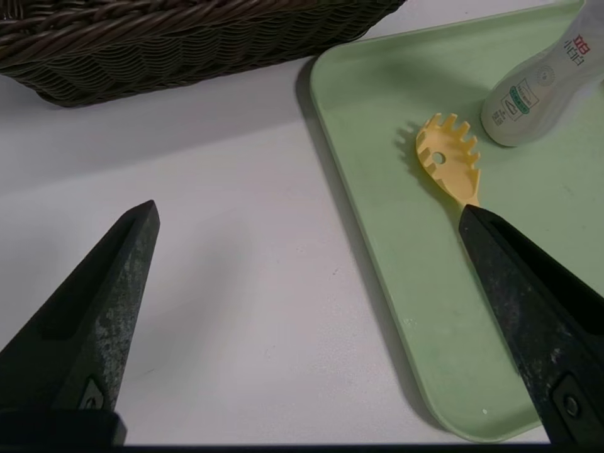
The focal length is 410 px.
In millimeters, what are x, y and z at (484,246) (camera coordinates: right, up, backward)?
(49, -5, -113)

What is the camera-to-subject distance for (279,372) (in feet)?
0.760

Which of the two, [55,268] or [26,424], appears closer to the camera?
[26,424]

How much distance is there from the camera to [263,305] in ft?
0.793

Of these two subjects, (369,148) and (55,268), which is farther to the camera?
(369,148)

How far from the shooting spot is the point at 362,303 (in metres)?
0.251

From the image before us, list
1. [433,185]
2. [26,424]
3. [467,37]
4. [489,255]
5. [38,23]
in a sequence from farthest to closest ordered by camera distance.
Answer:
[467,37] > [433,185] > [38,23] > [489,255] > [26,424]

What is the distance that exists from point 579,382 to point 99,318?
0.092 meters

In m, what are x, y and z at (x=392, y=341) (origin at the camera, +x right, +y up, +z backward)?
(0.054, -0.069, -0.247)

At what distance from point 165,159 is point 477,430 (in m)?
0.249

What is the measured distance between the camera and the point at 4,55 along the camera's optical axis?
0.531 feet

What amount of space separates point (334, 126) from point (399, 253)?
98 mm

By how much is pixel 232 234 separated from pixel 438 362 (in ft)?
0.476

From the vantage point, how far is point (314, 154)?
27.8 centimetres

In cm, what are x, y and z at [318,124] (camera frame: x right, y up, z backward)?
(1.1, 7.1, -28.6)

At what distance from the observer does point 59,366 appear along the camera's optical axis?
6.6cm

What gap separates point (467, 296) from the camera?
0.260 m

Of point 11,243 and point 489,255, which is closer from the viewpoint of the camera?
point 489,255

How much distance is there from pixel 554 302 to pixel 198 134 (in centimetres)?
23.3

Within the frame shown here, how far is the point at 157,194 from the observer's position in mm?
253

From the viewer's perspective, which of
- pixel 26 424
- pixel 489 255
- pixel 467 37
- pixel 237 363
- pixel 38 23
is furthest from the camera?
pixel 467 37

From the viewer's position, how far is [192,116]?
0.273 m

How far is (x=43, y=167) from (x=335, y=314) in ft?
0.676
